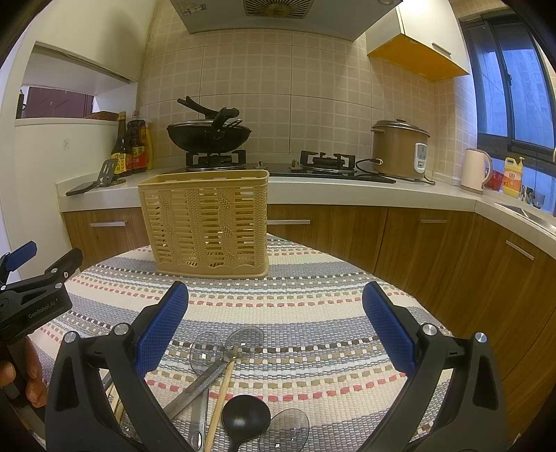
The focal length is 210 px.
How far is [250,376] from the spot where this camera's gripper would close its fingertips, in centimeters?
11.0

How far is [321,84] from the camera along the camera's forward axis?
887 mm

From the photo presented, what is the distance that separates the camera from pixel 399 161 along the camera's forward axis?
739 mm

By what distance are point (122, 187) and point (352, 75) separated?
1.14m

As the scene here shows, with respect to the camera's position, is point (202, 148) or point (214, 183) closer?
point (214, 183)

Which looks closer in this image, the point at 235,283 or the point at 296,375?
the point at 296,375

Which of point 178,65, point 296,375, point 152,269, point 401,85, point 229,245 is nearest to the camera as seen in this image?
point 296,375

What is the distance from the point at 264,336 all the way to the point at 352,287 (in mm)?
147

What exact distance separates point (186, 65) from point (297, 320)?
1.17 metres

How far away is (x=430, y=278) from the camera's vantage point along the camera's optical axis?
0.66 meters

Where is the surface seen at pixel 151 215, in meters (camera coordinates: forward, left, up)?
(0.265, 0.178, 0.016)

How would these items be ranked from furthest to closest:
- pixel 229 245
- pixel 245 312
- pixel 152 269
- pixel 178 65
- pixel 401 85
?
pixel 401 85, pixel 178 65, pixel 152 269, pixel 229 245, pixel 245 312

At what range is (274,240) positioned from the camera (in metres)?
0.42

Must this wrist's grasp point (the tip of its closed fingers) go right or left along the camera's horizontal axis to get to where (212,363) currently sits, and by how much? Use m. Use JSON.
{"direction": "left", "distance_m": 0.064}

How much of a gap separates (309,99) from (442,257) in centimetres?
92.6

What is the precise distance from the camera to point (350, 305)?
251 mm

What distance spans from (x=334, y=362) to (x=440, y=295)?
87.7 cm

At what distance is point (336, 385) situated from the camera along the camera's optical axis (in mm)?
150

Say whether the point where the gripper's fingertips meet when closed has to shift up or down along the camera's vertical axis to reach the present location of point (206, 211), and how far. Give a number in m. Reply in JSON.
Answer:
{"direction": "up", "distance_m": 0.055}

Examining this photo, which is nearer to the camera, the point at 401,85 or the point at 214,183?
the point at 214,183

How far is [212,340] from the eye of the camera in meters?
0.20

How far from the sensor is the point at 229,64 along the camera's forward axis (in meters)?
0.81

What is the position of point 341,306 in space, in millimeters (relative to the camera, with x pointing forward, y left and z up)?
(249, -82, -102)

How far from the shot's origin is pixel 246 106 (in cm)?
90.0

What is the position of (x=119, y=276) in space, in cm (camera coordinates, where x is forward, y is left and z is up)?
(27.8, 26.2, -8.4)

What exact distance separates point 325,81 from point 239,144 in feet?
2.00

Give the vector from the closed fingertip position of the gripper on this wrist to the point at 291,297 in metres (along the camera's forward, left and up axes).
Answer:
(0.139, -0.017, -0.057)
